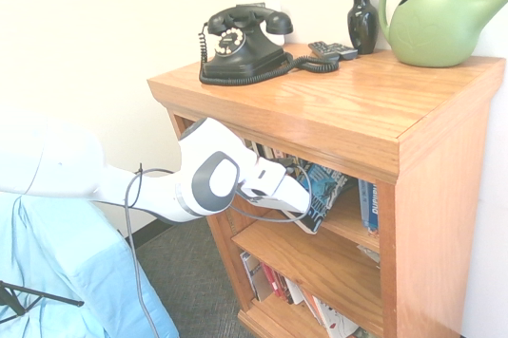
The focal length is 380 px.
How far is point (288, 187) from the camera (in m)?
0.712
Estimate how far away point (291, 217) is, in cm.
84.6
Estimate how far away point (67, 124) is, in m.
0.488
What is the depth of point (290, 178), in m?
0.719
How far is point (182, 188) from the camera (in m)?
0.639
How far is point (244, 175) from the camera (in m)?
0.714
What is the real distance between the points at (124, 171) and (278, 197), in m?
0.272
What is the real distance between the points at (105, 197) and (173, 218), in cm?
13.0
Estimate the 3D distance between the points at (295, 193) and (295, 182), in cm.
2.0
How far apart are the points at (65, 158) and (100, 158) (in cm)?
4.9
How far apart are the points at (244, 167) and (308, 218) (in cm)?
20.7
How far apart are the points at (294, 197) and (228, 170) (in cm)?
13.7
